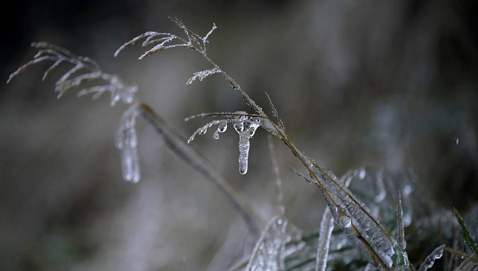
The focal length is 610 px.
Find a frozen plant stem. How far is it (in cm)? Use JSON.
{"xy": [129, 119], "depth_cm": 19.9}
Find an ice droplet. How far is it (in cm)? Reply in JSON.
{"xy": [128, 146], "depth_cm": 20.9}
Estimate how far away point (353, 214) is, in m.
0.17
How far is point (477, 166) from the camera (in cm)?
25.4
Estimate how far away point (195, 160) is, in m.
0.20
